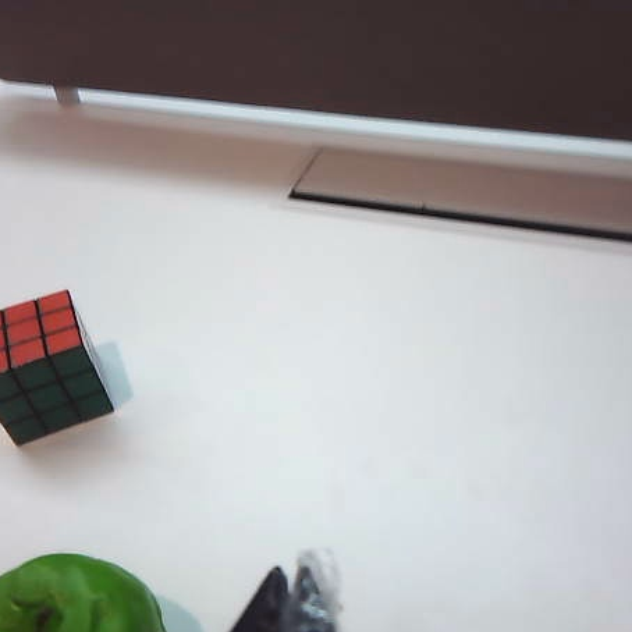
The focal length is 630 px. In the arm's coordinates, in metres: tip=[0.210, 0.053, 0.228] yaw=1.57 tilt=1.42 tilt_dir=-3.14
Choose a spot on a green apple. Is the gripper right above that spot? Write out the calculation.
Green apple: pixel (64, 611)
Where the gripper would land: below the picture
Offset right in the picture ~ -0.103 m
Offset up in the picture ~ 0.061 m
Picture right, in the arm's axes = (cos(yaw), sin(yaw)) = (cos(1.57), sin(1.57)) = (0.001, 1.000)
Picture up, in the arm's axes = (-sin(yaw), cos(yaw)) = (-1.000, 0.001)
Move = offset right * picture right + offset up * picture up = -0.103 * (0.001, 1.000) + 0.061 * (-1.000, 0.001) = (-0.061, -0.103) m
Goal = tip + move = (0.210, 0.053) + (-0.061, -0.103) = (0.149, -0.050) m
Length of the move = sqrt((-0.061)**2 + (-0.103)**2) = 0.120 m
Lined up (within 0.02 m)? 0.120 >= 0.02, so no
